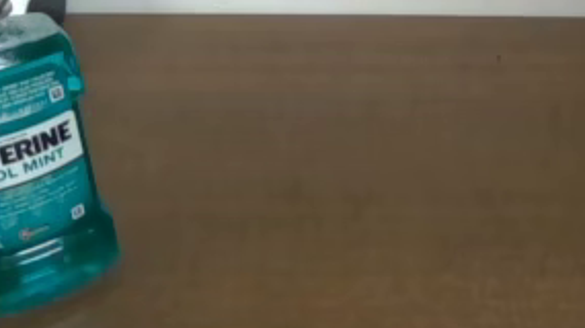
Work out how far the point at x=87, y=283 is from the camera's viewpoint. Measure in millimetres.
It's 341 millimetres away.
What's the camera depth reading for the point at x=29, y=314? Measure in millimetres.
Around 327 millimetres.
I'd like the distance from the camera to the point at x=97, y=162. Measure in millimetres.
Somewhere near 427 millimetres.
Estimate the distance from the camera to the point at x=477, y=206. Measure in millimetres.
The depth is 387 millimetres.
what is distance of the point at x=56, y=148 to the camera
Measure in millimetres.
It's roughly 291 millimetres from the lens.
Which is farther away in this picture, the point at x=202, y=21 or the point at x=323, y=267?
Farther: the point at x=202, y=21
